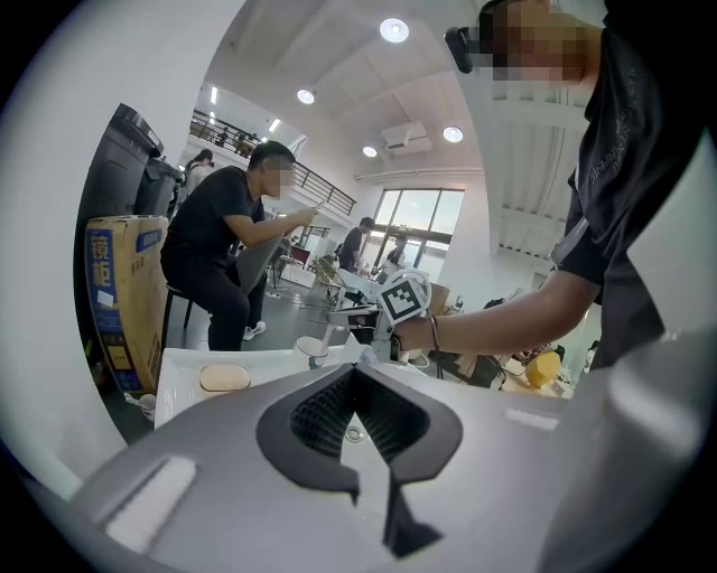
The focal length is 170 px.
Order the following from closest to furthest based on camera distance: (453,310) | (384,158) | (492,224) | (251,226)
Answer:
(251,226) → (492,224) → (453,310) → (384,158)

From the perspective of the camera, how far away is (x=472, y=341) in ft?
0.79

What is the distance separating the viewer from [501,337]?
21.7 centimetres

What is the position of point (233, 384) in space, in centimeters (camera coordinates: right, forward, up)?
(-22.6, 24.5, -18.6)

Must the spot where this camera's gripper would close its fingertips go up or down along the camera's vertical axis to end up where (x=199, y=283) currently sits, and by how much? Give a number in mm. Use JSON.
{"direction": "up", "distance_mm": 55}

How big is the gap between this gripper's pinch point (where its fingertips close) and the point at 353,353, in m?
0.38

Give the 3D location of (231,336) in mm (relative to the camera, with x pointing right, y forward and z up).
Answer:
(-456, 522, -191)

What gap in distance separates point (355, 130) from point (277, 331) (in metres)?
6.52

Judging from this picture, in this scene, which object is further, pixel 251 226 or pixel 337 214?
pixel 337 214

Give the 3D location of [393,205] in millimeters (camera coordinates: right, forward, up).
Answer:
(1426, 6011, 3004)

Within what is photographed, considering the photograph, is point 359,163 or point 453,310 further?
point 359,163

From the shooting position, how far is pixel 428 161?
4.53 m

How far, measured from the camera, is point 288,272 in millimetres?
3505

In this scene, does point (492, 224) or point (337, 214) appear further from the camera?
point (337, 214)

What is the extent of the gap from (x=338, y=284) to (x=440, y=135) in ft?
17.40

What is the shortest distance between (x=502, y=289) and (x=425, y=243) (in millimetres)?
2607

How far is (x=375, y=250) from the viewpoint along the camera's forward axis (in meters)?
6.22

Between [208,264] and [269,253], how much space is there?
0.26 meters

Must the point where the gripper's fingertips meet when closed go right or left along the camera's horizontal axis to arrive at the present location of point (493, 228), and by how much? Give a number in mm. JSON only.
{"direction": "right", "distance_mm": 2553}

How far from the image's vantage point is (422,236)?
513.3 centimetres

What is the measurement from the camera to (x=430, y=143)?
13.332ft

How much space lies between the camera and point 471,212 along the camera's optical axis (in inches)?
157.55

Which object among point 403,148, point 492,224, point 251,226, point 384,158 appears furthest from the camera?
point 384,158

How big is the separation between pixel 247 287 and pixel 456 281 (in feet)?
15.30

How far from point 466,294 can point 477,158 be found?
3869 mm

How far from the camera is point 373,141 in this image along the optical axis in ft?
16.12

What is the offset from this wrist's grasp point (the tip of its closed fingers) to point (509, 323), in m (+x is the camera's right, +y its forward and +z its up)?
(0.237, 0.103, -0.011)
